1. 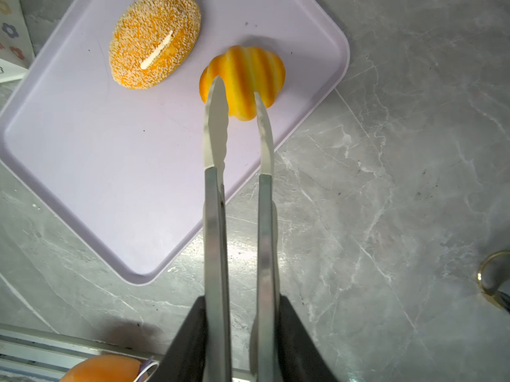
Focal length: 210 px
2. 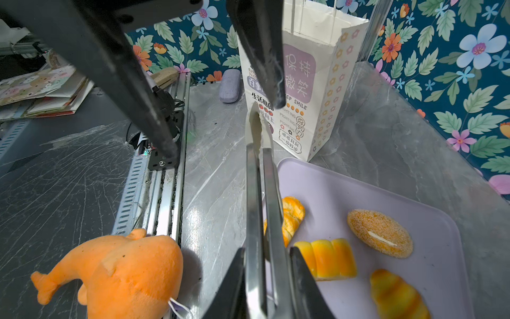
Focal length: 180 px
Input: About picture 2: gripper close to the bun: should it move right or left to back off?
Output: left
